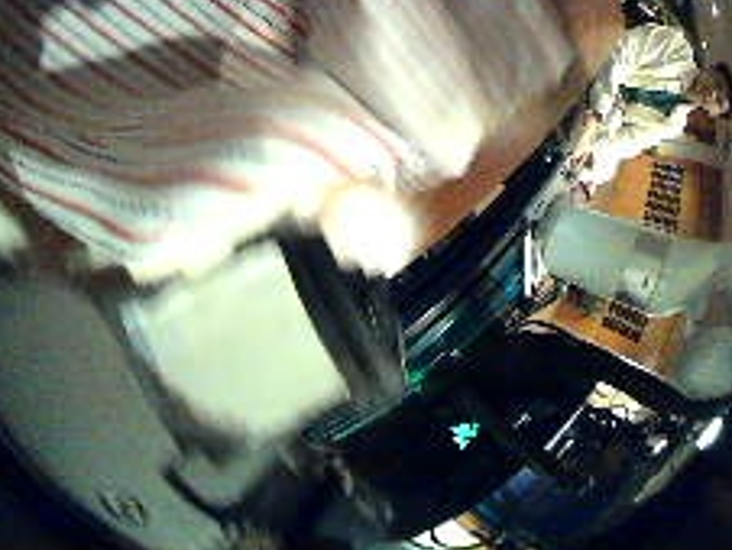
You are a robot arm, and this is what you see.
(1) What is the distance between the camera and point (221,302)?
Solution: approximately 74 millimeters
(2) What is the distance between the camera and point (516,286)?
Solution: approximately 313 millimeters
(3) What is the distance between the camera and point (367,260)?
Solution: approximately 91 millimeters
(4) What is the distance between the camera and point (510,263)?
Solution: approximately 271 millimeters
